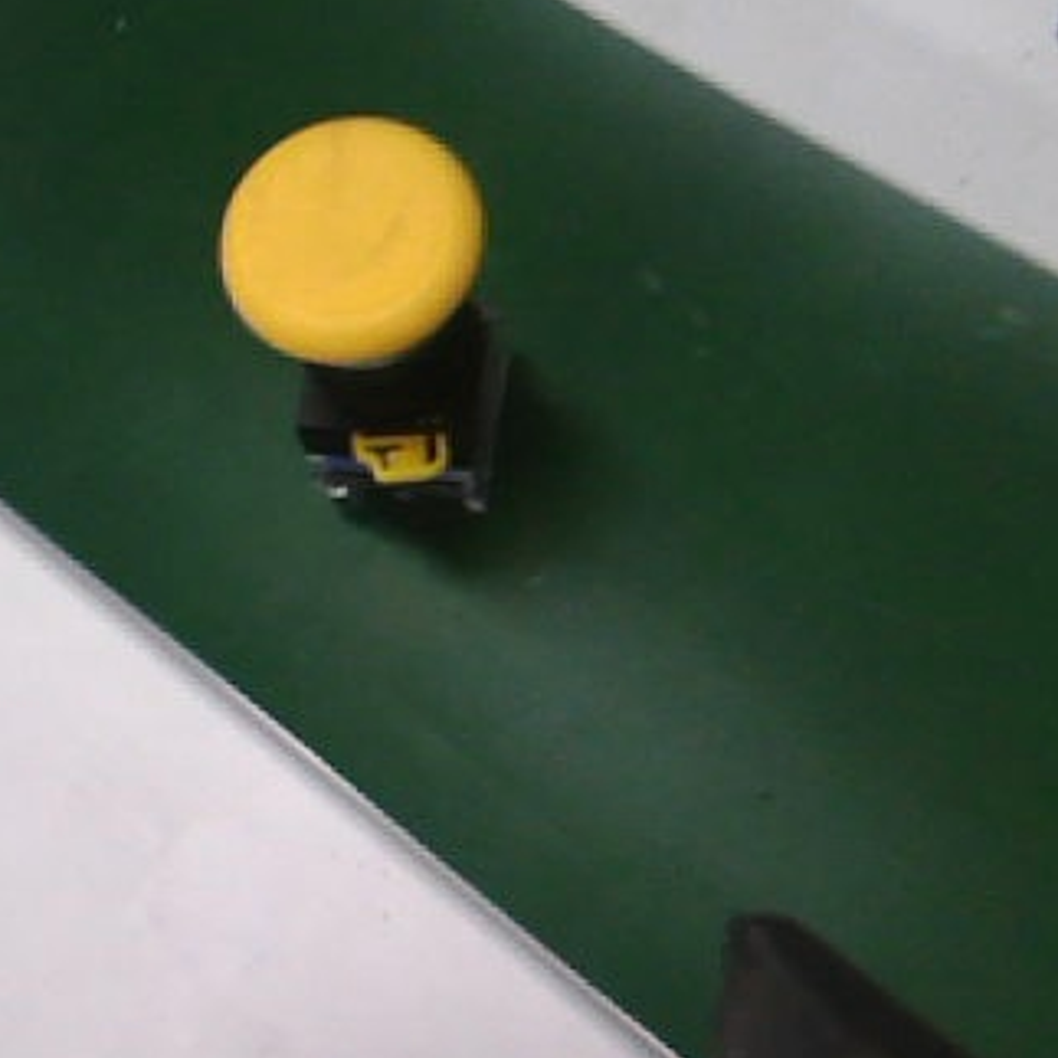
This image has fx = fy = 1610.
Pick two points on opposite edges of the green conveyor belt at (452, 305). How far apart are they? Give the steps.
Actual span ≈ 14.4 cm
Opposite edges: (240, 687), (605, 32)
Span in pixels = √((605 - 240)² + (687 - 32)²) = 750 px
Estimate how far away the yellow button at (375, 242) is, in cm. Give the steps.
Actual span ≈ 3.6 cm
Opposite edges: (221, 242), (483, 242)
Span in pixels = 483 - 221 = 262 px
Distance = focal length · actual span / span in pixels = 1610 · 3.6 / 262 = 22.1 cm
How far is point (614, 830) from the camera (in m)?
0.268
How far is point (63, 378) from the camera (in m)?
0.314
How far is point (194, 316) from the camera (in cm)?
31.2
